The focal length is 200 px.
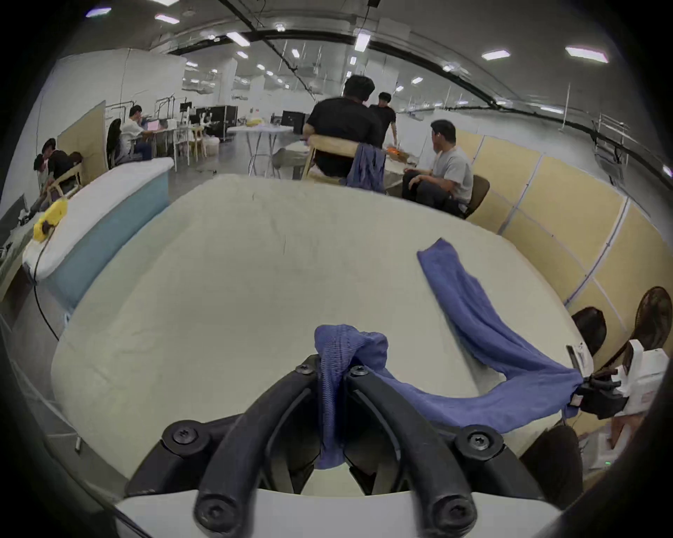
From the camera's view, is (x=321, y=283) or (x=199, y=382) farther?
(x=321, y=283)

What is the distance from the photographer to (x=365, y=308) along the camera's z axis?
0.398 metres

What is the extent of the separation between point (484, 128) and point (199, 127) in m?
5.143

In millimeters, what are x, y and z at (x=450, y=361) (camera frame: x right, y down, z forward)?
(228, 183, 331)

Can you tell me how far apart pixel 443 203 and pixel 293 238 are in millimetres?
1274

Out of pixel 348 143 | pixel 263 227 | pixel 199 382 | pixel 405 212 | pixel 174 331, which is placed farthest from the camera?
pixel 348 143

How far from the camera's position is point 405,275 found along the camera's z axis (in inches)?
20.12

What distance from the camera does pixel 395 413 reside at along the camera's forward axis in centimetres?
6.0

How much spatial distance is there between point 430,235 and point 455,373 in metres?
0.576

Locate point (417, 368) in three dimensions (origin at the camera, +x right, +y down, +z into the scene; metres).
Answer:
(0.145, 0.177, 0.312)

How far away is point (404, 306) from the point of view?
42.3cm

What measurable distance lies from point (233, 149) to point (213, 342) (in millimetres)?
5279

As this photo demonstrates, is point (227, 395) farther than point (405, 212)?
No

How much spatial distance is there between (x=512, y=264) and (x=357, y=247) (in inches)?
36.10

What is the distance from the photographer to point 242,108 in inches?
202.26

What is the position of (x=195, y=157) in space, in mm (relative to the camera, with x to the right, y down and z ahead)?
(-2705, -2163, 2797)

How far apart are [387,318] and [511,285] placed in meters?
0.662

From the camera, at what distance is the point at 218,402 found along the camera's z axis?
0.674ft

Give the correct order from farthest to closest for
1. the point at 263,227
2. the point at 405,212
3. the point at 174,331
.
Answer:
the point at 405,212, the point at 263,227, the point at 174,331

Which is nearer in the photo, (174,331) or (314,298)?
(174,331)

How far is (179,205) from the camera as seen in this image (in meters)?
0.553

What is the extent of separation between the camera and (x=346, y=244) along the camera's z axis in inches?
22.11

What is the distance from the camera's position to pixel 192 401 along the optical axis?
7.55 inches
